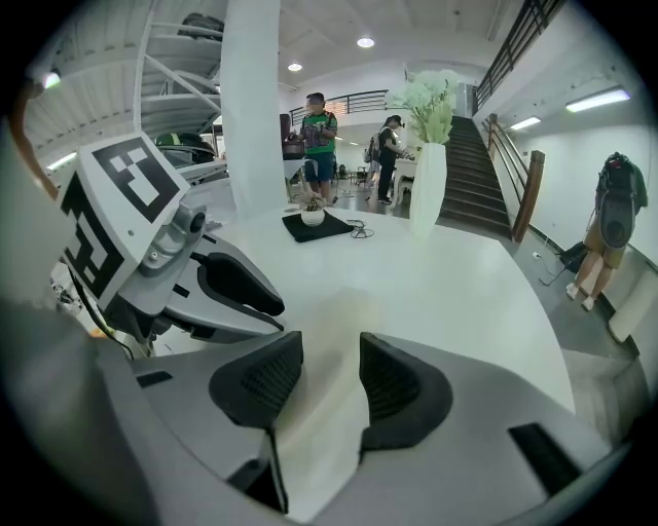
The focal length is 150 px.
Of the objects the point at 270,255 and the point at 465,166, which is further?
the point at 465,166

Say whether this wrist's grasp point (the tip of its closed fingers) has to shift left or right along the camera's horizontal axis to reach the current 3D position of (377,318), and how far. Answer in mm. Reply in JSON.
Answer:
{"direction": "right", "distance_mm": 62}

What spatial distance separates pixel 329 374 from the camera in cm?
12.2

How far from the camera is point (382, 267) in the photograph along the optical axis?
252 millimetres

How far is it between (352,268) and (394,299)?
8.6cm

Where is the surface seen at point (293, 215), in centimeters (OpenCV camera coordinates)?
(-12.1, -14.2, 49.1)

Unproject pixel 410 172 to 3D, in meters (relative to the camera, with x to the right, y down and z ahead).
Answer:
(1.175, -1.275, 1.981)

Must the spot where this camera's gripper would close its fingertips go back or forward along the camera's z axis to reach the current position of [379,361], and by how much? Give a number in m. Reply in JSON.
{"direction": "back", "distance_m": 0.032}

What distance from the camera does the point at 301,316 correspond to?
0.178 metres

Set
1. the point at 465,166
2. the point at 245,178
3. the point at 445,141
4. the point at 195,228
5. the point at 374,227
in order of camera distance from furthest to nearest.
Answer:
1. the point at 465,166
2. the point at 245,178
3. the point at 374,227
4. the point at 445,141
5. the point at 195,228

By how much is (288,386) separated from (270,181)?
0.960 m

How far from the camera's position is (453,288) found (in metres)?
0.200

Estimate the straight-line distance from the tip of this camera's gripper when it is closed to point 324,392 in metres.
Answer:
0.061

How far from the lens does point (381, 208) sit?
2521mm

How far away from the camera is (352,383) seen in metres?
0.114

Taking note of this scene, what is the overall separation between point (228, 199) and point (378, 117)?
5.650m

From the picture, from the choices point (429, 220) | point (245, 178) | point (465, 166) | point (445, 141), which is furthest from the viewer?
point (465, 166)

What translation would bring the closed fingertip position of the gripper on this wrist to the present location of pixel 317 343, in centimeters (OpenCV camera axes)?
(-0.7, 3.5, 4.2)

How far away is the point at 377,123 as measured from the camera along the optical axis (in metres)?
3.998

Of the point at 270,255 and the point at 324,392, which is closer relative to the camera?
the point at 324,392

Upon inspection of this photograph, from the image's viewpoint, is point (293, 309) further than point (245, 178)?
No

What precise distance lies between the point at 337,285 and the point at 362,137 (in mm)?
6021

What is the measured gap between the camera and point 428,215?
31.2 centimetres

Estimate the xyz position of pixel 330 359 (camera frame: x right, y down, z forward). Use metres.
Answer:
(0.000, 0.096, 0.134)

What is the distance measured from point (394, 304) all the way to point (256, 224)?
1.525 feet

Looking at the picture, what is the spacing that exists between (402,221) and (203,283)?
47.9cm

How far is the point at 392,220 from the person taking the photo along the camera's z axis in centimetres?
44.5
